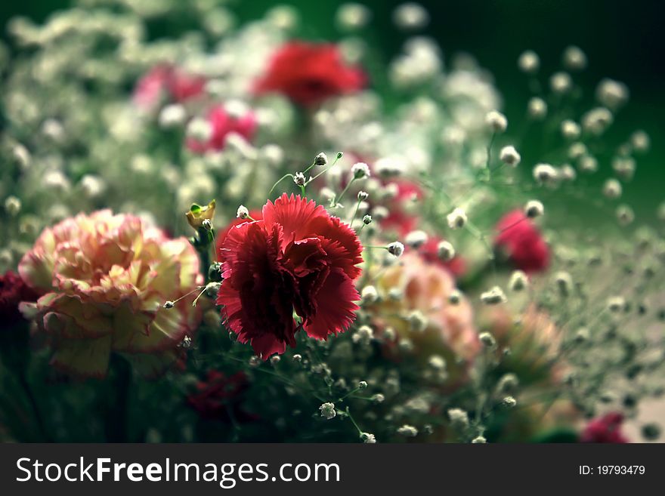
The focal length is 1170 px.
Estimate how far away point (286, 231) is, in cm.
39.1
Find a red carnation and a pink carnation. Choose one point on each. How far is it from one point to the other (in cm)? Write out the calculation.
Red carnation: pixel (289, 275), depth ≈ 38.1 cm
Pink carnation: pixel (111, 291), depth ≈ 40.6 cm
Offset in the image plane ≈ 6.3 cm
Depth offset = 40.6 − 38.1 = 2.5 cm
Distance = √(offset in the image plane² + depth offset²) = √(6.3² + 2.5²) = 6.8 cm
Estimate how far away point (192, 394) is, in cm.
44.4
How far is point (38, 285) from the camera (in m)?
0.419
